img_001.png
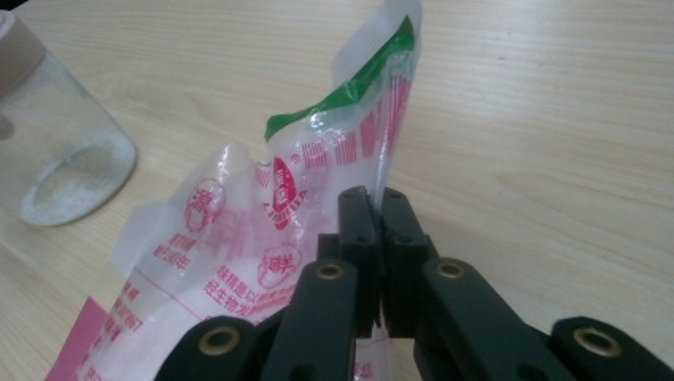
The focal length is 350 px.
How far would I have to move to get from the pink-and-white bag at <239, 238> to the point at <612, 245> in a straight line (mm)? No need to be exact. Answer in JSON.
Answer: {"value_mm": 161}
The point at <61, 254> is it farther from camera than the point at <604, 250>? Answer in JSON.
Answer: {"value": true}
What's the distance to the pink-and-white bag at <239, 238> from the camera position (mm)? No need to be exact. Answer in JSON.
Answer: {"value_mm": 167}
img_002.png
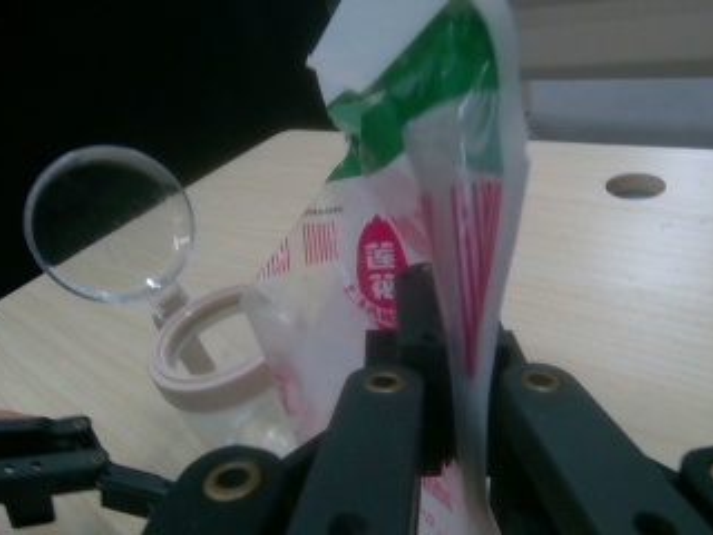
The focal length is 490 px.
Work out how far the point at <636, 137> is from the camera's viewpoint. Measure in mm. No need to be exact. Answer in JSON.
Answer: {"value_mm": 1646}
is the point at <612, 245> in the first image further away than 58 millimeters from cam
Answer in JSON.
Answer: {"value": true}
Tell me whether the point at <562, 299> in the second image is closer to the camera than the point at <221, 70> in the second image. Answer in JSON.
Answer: {"value": true}
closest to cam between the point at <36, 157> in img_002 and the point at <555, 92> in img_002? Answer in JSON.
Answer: {"value": "point at <36, 157> in img_002"}
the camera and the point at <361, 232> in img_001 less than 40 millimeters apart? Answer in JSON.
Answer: {"value": false}
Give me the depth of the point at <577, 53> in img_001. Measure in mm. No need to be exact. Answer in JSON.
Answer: {"value_mm": 208}
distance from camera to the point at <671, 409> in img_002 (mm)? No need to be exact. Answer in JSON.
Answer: {"value_mm": 246}
